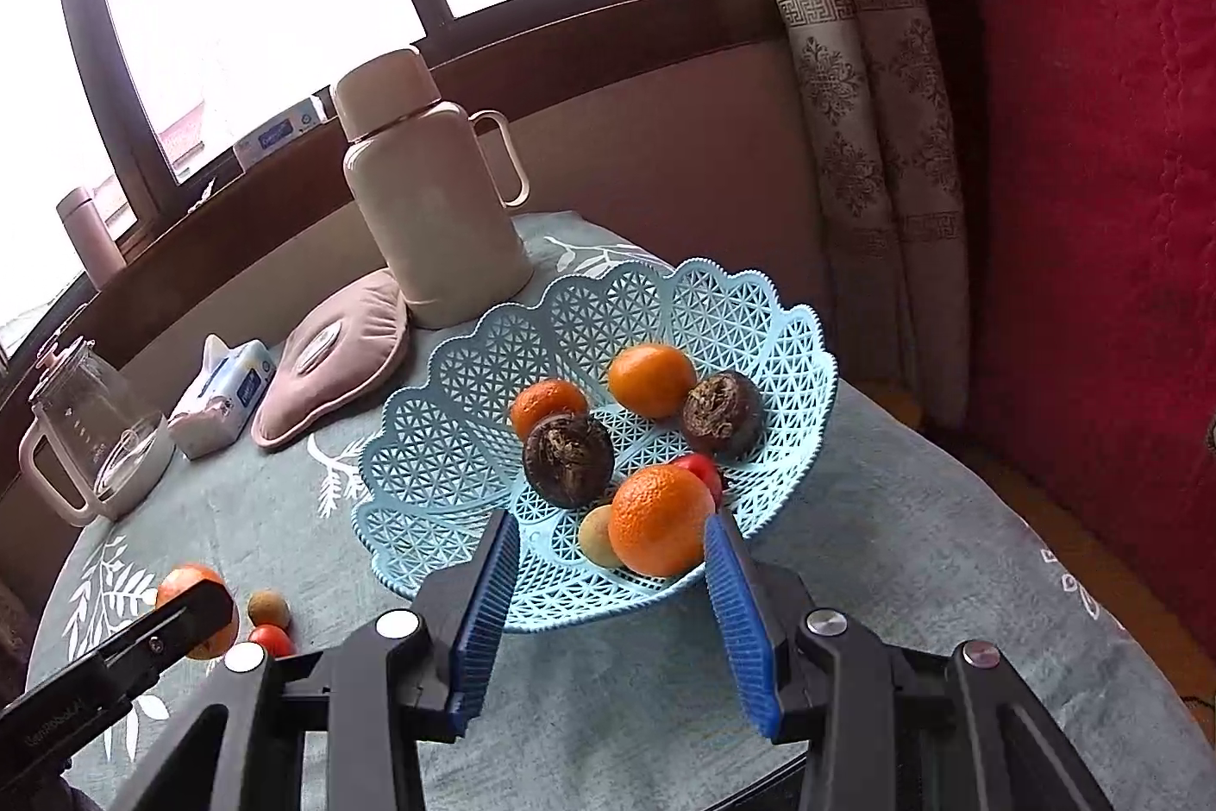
Looking at the picture, what's the actual width of the dark round fruit at 567,450?
=> approx. 4.0 centimetres
Any idea how far the dark round fruit at 567,450 is from the red cherry tomato at 270,638?
=> approx. 18.5 centimetres
Depth reading at the light blue lattice basket?
=> approx. 26.8 centimetres
